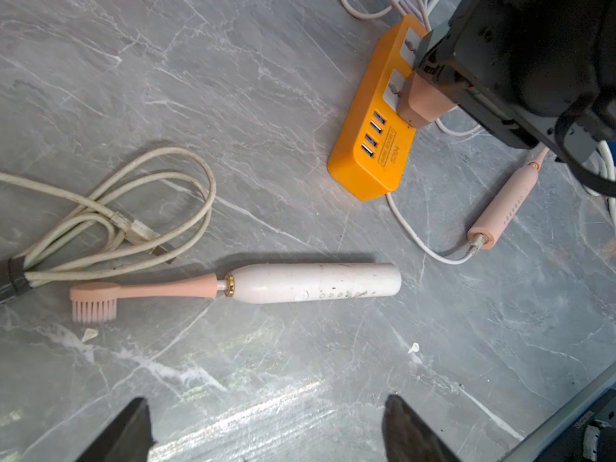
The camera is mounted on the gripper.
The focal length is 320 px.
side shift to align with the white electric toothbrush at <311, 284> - right: 3 centimetres
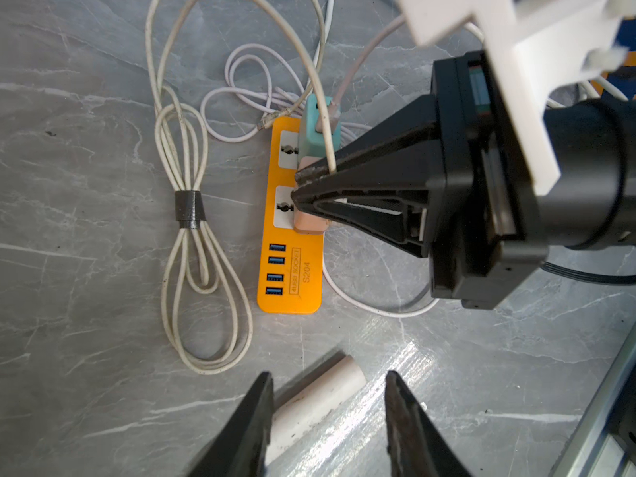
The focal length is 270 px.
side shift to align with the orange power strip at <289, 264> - left: 3 centimetres
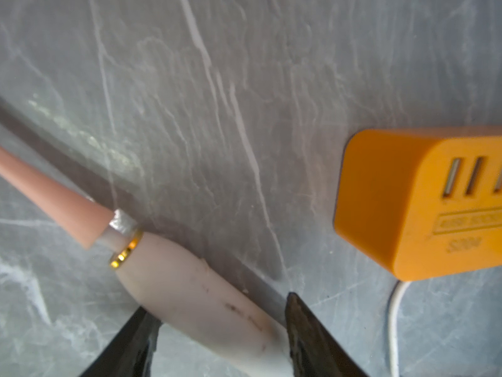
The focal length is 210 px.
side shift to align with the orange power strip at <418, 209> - right: 6 centimetres
